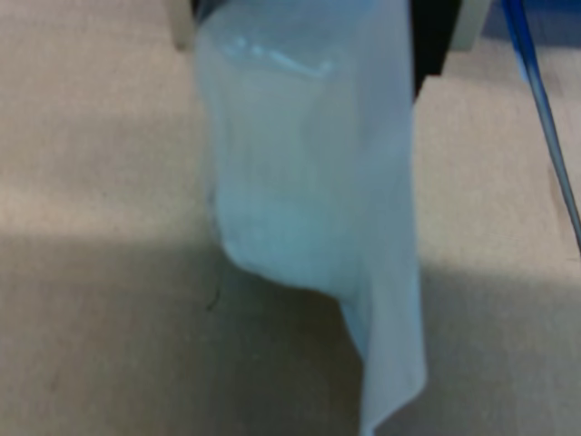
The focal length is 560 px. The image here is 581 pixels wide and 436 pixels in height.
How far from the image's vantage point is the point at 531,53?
0.538 feet

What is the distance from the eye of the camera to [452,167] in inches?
5.22

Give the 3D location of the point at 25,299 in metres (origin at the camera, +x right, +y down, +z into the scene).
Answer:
(-0.048, 0.015, 0.102)

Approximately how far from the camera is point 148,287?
10.7 cm

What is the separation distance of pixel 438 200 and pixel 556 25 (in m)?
0.09

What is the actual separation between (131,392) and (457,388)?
0.185 ft

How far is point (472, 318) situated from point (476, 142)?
0.05 metres

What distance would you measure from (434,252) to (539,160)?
1.64 inches

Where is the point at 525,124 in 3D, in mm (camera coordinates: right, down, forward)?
(59, -23, 144)

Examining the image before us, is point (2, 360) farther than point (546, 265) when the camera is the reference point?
No

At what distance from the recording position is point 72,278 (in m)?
0.11

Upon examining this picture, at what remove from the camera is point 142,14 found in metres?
0.15

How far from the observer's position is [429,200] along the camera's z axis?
0.412 ft

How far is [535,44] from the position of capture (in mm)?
165

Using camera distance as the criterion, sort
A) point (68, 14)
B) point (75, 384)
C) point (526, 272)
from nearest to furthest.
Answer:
point (75, 384) → point (526, 272) → point (68, 14)

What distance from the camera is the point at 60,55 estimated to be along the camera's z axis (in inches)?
5.60

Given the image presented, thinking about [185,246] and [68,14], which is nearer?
[185,246]

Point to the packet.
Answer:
[309, 182]
